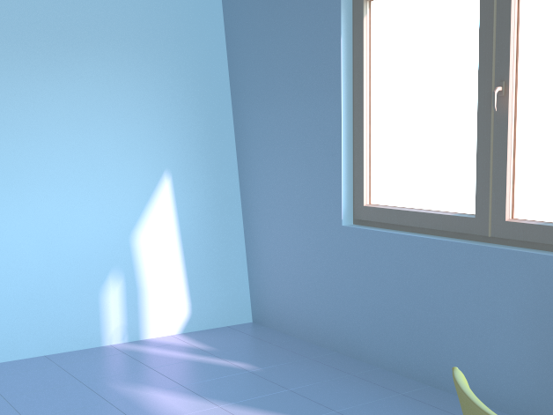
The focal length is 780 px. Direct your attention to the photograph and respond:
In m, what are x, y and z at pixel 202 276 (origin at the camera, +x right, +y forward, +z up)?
(-0.46, 4.83, -0.43)

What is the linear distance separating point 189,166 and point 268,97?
644mm

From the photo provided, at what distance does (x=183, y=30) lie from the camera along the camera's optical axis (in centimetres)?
487

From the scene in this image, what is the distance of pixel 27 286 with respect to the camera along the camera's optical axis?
4234mm

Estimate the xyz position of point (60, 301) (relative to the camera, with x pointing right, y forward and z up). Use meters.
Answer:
(-1.22, 4.34, -0.53)

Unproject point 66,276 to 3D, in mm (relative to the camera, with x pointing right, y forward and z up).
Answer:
(-1187, 4347, -387)

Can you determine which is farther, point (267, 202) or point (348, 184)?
point (267, 202)

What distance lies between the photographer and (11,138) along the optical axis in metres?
4.22

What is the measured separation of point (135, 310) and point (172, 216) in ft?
2.01

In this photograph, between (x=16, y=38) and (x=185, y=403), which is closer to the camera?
(x=185, y=403)

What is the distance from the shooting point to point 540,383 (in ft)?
10.6

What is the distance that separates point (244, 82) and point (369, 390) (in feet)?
7.01

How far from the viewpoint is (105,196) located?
4504 mm

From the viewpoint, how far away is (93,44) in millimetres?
4525

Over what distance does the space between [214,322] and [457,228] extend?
1860 millimetres

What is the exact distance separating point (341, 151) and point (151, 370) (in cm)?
152

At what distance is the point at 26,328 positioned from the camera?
4.25 m

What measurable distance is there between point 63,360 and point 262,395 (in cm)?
125

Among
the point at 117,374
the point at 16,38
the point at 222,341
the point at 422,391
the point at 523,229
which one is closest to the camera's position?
the point at 523,229

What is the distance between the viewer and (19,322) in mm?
4228

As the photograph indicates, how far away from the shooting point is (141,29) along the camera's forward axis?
15.4ft

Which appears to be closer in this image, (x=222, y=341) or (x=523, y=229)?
(x=523, y=229)

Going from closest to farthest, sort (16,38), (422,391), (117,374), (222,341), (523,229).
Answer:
(523,229)
(422,391)
(117,374)
(16,38)
(222,341)
